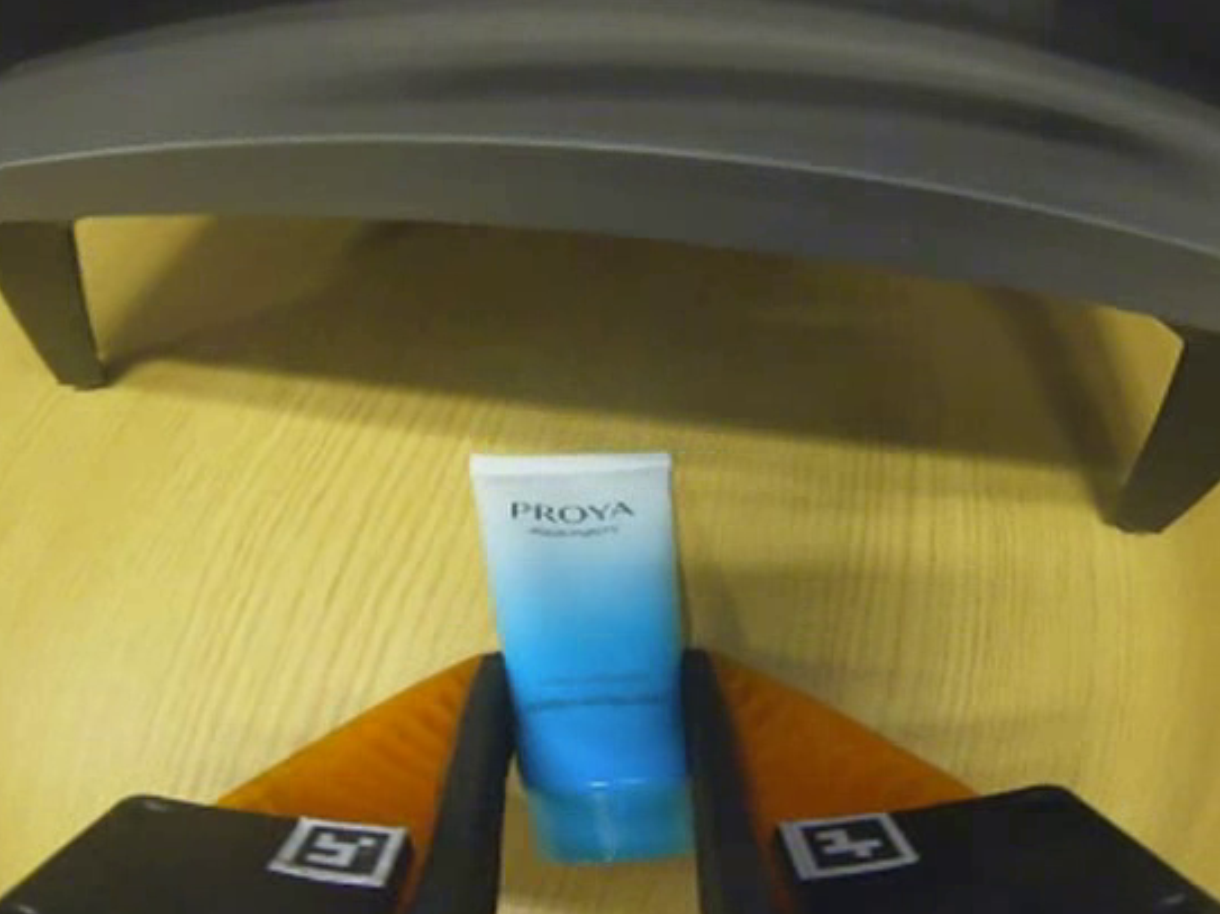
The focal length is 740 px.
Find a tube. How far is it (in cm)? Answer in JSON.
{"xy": [580, 636], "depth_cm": 12.7}
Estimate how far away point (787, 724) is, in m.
0.112
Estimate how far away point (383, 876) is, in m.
0.067
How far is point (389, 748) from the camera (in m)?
0.105
